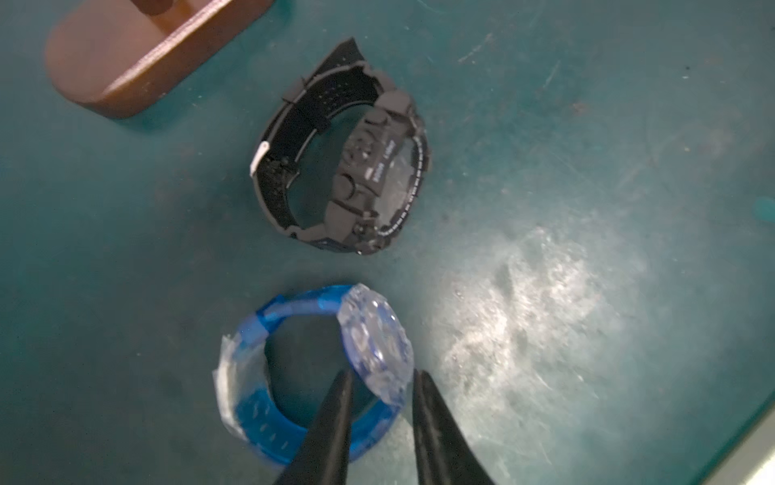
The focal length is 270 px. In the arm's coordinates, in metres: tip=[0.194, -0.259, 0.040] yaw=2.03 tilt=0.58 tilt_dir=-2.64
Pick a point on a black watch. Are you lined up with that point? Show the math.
Black watch: pixel (383, 167)
Going straight down, the gripper lands at: (383, 382)
Error right in the image ~ 0.001 m
Error up in the image ~ 0.069 m
Image right, in the arm's axes = (cos(yaw), sin(yaw)) = (cos(2.03), sin(2.03)) = (-0.443, 0.896)
Image up, in the arm's axes = (-sin(yaw), cos(yaw)) = (-0.896, -0.443)
Move = error right * image right + error up * image up = 0.001 * (-0.443, 0.896) + 0.069 * (-0.896, -0.443) = (-0.062, -0.030) m
Goal = tip + move = (0.194, -0.259) + (-0.062, -0.030) = (0.132, -0.289) m
Length of the move = sqrt((-0.062)**2 + (-0.030)**2) = 0.069 m
Lined up (within 0.02 m)? 0.069 >= 0.02, so no
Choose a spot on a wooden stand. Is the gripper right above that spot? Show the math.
Wooden stand: pixel (122, 49)
Going straight down, the gripper lands at: (383, 382)
Error right in the image ~ -0.121 m
Error up in the image ~ 0.135 m
Image right, in the arm's axes = (cos(yaw), sin(yaw)) = (cos(2.03), sin(2.03)) = (-0.443, 0.896)
Image up, in the arm's axes = (-sin(yaw), cos(yaw)) = (-0.896, -0.443)
Move = error right * image right + error up * image up = -0.121 * (-0.443, 0.896) + 0.135 * (-0.896, -0.443) = (-0.067, -0.168) m
Goal = tip + move = (0.194, -0.259) + (-0.067, -0.168) = (0.127, -0.427) m
Length of the move = sqrt((-0.067)**2 + (-0.168)**2) = 0.181 m
Lined up (within 0.02 m)? 0.181 >= 0.02, so no
